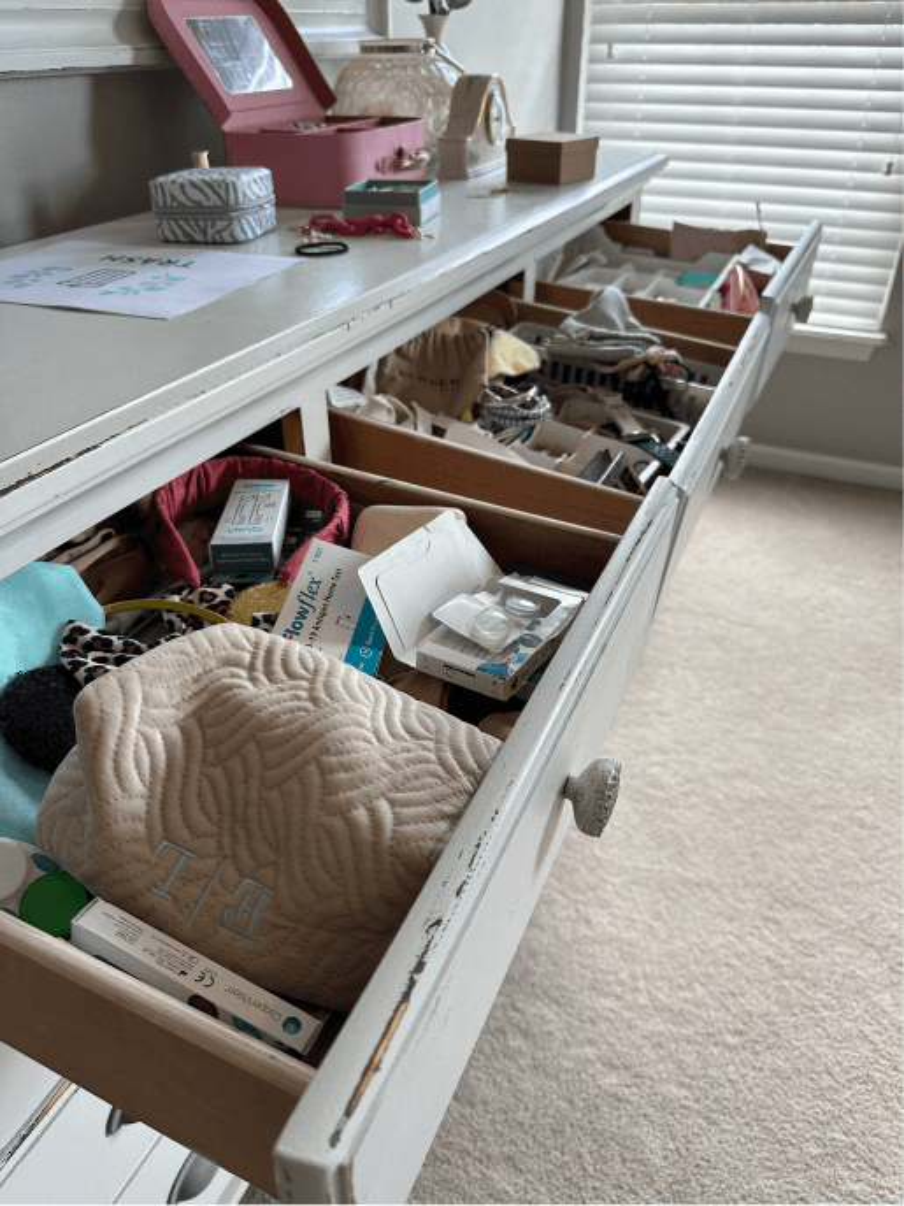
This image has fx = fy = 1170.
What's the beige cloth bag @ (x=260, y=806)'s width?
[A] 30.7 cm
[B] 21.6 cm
[B] 21.6 cm

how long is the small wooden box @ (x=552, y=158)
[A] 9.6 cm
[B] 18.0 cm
[A] 9.6 cm

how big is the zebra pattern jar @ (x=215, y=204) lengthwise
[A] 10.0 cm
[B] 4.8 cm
[A] 10.0 cm

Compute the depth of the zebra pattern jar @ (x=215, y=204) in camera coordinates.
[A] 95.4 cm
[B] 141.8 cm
[A] 95.4 cm

